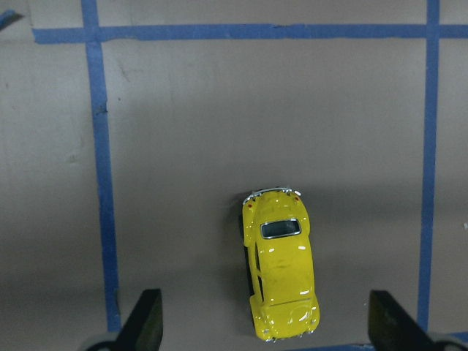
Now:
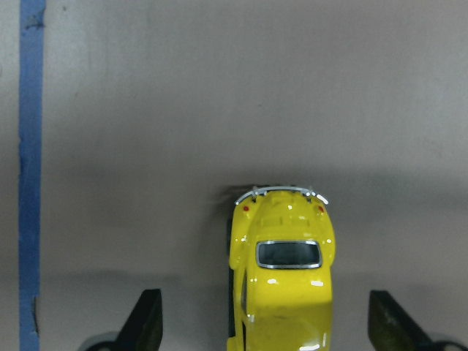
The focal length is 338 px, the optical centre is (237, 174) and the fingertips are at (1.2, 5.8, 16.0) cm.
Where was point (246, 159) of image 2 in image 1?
[245, 175]
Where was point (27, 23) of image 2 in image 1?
[96, 111]
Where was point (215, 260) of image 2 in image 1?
[233, 246]
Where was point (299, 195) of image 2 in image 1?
[282, 192]
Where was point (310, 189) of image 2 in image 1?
[288, 188]
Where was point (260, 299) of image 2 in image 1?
[267, 259]
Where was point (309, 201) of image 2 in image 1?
[289, 195]
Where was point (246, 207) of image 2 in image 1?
[250, 205]
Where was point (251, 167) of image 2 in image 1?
[249, 180]
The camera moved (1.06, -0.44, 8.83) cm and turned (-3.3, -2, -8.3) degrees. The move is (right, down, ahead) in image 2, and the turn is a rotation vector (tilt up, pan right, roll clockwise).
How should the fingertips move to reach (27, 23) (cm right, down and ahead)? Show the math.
In image 1: (96, 111)
Lens distortion: small
With the camera's turn undone = (96, 111) rotated by (3.3, 2, 8.3) degrees = (120, 73)
Disparity in x = 120 - 27 = 93 px
Pixels from centre = 120 - 237 = -117 px
Depth = (focal length · move right - pixels from centre · move ahead) / disparity = (338 · 1.06 - (-117) · 8.83) / 93 = (358.28 - (-1033.11)) / 93 = 1391.39 / 93 = 15.0 cm
Right of the camera = (x - centre x) · depth / focal length = (27 - 237) · 15.0 / 338 = -9.3 cm
Down from the camera = (y - centre y) · depth / focal length = (23 - 174) · 15.0 / 338 = -6.7 cm
Offset = (right, down, depth) - fingertips = (-9.3, -6.7, 15.0) - (1.2, 5.8, 16.0) = (-10.5, -12.5, -1.0) cm
Would the fingertips close on that exact spot? no
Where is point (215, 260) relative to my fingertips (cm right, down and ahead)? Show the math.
In image 1: (233, 246)
Lens distortion: small
With the camera's turn undone = (233, 246) rotated by (3.3, 2, 8.3) degrees = (236, 225)
Disparity in y = 225 - 260 = -35 px
Pixels from centre = 225 - 174 = 51 px
Depth = (focal length · move down - pixels from centre · move ahead) / disparity = (338 · (-0.44) - 51 · 8.83) / (-35) = (-148.72 - 450.33) / (-35) = -599.05 / (-35) = 17.1 cm
Right of the camera = (x - centre x) · depth / focal length = (215 - 237) · 17.1 / 338 = -1.1 cm
Down from the camera = (y - centre y) · depth / focal length = (260 - 174) · 17.1 / 338 = 4.4 cm
Offset = (right, down, depth) - fingertips = (-1.1, 4.4, 17.1) - (1.2, 5.8, 16.0) = (-2.3, -1.4, 1.1) cm
Would the fingertips close on that exact spot? maybe
